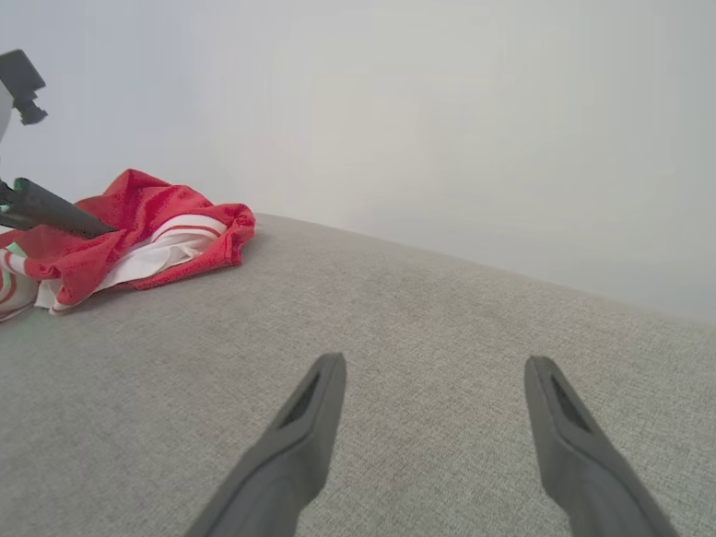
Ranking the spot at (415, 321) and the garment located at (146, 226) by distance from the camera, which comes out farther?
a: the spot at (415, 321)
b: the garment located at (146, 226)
b
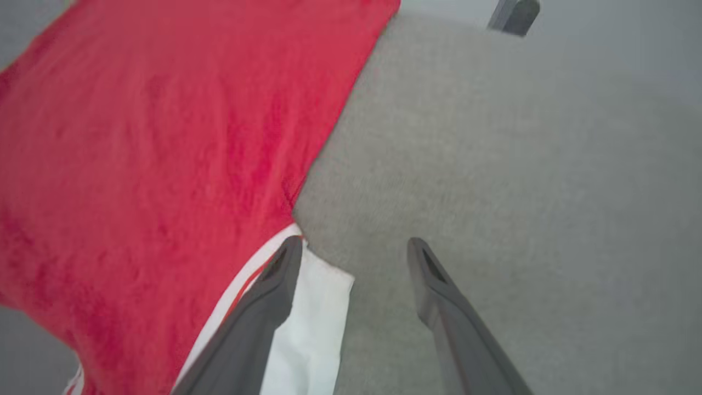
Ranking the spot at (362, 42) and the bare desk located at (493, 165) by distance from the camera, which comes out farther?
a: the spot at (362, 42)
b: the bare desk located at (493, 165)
a
